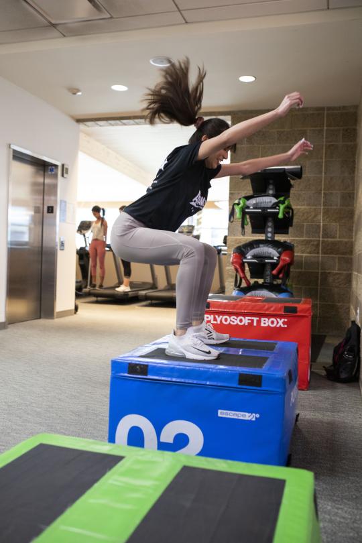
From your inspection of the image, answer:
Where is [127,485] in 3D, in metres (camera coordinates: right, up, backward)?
(-0.11, -0.42, -0.96)

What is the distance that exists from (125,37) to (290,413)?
3.86m

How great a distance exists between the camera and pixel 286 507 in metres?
0.88

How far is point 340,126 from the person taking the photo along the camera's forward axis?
6098 mm

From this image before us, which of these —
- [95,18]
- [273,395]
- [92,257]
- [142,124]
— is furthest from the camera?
[92,257]

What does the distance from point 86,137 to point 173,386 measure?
25.6ft

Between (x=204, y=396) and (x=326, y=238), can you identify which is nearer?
(x=204, y=396)

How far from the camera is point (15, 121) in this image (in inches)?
226

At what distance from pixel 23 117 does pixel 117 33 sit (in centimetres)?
195

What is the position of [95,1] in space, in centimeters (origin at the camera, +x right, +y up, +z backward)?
(-70, 221, -395)

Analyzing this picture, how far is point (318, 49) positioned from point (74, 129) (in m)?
3.80

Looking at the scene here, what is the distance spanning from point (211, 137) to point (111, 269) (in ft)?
27.4

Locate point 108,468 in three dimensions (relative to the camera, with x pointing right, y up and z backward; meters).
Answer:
(-0.15, -0.42, -1.02)

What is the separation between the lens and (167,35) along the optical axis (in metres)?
4.43

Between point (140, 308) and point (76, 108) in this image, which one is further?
point (140, 308)

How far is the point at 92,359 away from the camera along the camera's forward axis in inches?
158

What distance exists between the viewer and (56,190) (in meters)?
6.62

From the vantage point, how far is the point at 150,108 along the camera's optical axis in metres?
2.25

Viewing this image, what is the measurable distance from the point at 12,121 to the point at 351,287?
4.54 m

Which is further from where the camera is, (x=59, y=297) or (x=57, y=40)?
(x=59, y=297)

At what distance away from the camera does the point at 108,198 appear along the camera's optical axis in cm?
1809

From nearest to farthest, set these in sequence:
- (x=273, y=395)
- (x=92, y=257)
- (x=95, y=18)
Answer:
1. (x=273, y=395)
2. (x=95, y=18)
3. (x=92, y=257)

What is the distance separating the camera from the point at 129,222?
2143mm
